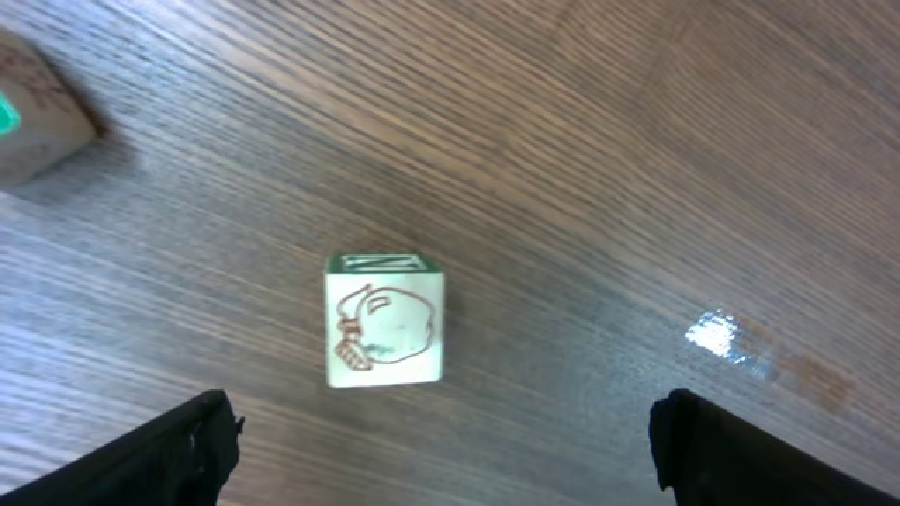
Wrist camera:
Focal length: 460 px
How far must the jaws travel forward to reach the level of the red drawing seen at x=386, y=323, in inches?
Roughly 1.0 in ahead of the tips.

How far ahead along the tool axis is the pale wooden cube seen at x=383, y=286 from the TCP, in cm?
The pale wooden cube seen at x=383, y=286 is 2.9 cm ahead.

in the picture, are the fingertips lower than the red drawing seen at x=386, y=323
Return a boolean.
True.

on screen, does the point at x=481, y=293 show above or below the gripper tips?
The point at x=481, y=293 appears above the gripper tips in the image.

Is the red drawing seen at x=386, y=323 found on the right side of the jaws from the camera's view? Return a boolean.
False

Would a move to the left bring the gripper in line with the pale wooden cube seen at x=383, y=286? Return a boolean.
True

